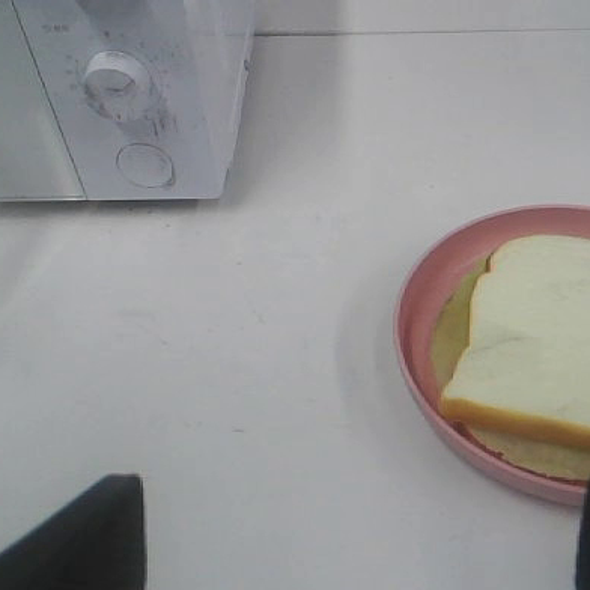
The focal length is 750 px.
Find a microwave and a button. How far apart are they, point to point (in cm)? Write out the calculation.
Microwave: at (18, 98), depth: about 45.7 cm
Button: at (145, 164), depth: about 49.4 cm
Offset across the image: about 7.2 cm
Depth offset = 49.4 - 45.7 = 3.7 cm
Straight-line distance = sqrt(offset across the image^2 + depth offset^2) = sqrt(7.2^2 + 3.7^2) = 8.1 cm
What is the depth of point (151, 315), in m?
0.475
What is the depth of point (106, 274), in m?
0.498
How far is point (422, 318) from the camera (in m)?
0.450
